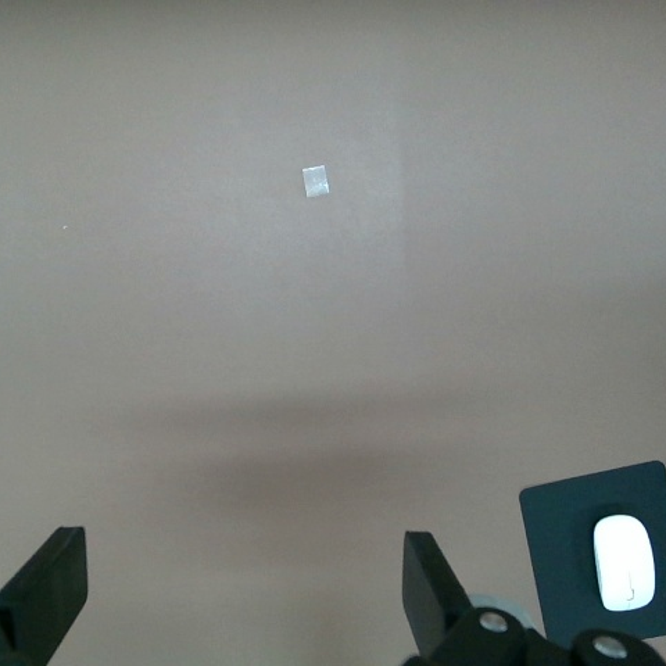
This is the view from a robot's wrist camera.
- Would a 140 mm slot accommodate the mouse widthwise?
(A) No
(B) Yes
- (B) Yes
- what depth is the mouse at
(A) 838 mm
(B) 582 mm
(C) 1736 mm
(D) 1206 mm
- (B) 582 mm
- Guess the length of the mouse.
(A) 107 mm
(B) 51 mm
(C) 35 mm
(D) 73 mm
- (A) 107 mm
